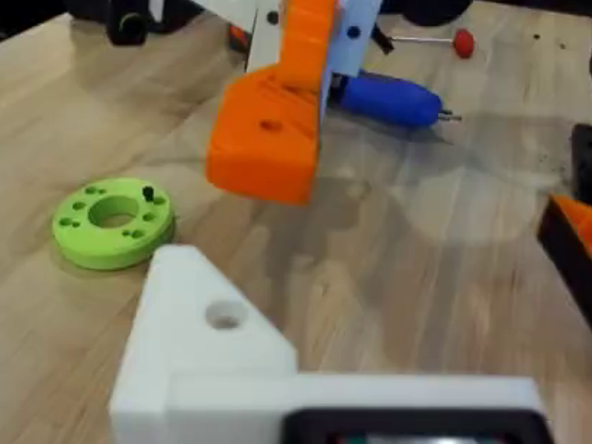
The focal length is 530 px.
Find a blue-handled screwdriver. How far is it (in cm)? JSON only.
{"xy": [393, 99], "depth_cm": 53.2}
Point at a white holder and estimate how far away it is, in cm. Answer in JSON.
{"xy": [203, 343], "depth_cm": 11.4}
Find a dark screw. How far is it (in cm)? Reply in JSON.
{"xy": [148, 193], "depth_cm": 41.1}
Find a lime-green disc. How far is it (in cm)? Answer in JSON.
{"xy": [113, 224], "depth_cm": 41.7}
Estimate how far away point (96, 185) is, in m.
0.425
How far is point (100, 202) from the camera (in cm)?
41.3
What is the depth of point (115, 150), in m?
0.502
